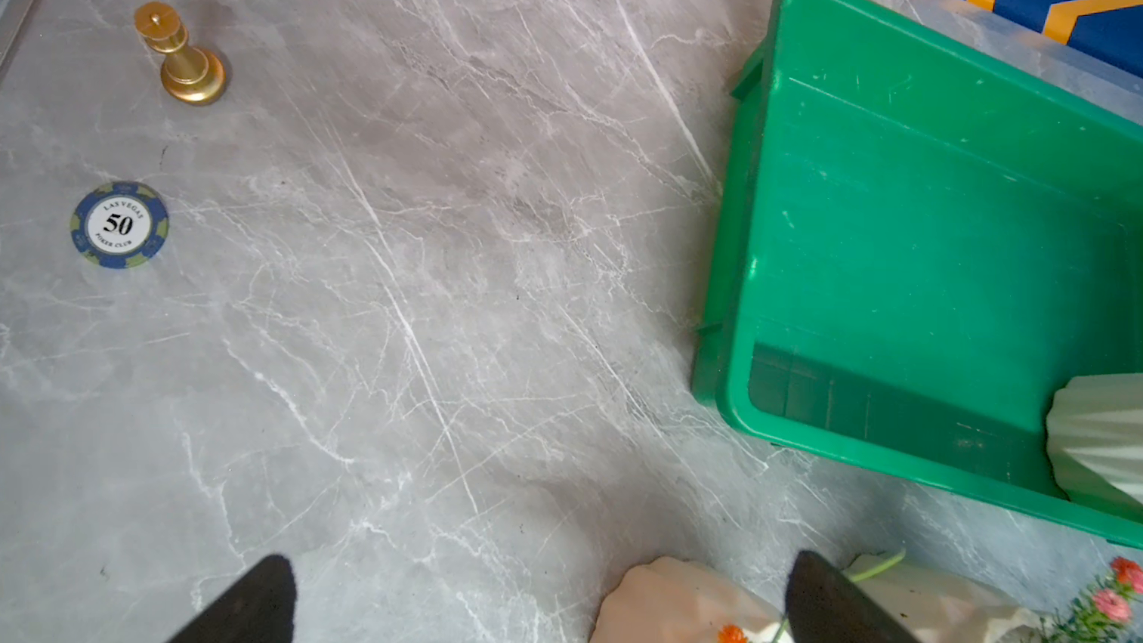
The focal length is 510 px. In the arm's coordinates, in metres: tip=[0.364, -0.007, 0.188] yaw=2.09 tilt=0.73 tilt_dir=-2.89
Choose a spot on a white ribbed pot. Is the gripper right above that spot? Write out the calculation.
White ribbed pot: pixel (1141, 431)
Spot straight below the gripper: (467, 480)
Offset right in the picture ≈ 0.389 m
Offset up in the picture ≈ 0.021 m
Picture right, in the arm's axes = (cos(yaw), sin(yaw)) = (cos(2.09), sin(2.09)) = (-0.496, 0.868)
Picture up, in the arm's axes = (-sin(yaw), cos(yaw)) = (-0.868, -0.496)
Move = offset right * picture right + offset up * picture up = 0.389 * (-0.496, 0.868) + 0.021 * (-0.868, -0.496) = (-0.211, 0.327) m
Goal = tip + move = (0.364, -0.007) + (-0.211, 0.327) = (0.153, 0.320) m
Distance to move = sqrt((-0.211)^2 + 0.327^2) = 0.389 m
Lined up (within 0.02 m)? 0.389 >= 0.02, so no
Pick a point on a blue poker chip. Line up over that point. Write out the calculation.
Blue poker chip: pixel (118, 221)
Spot straight below the gripper: (467, 480)
Offset right in the picture ≈ -0.172 m
Offset up in the picture ≈ 0.117 m
Picture right, in the arm's axes = (cos(yaw), sin(yaw)) = (cos(2.09), sin(2.09)) = (-0.496, 0.868)
Picture up, in the arm's axes = (-sin(yaw), cos(yaw)) = (-0.868, -0.496)
Move = offset right * picture right + offset up * picture up = -0.172 * (-0.496, 0.868) + 0.117 * (-0.868, -0.496) = (-0.016, -0.207) m
Goal = tip + move = (0.364, -0.007) + (-0.016, -0.207) = (0.348, -0.214) m
Distance to move = sqrt((-0.016)^2 + (-0.207)^2) = 0.208 m
Lined up to begin with (within 0.02 m)? 0.208 >= 0.02, so no
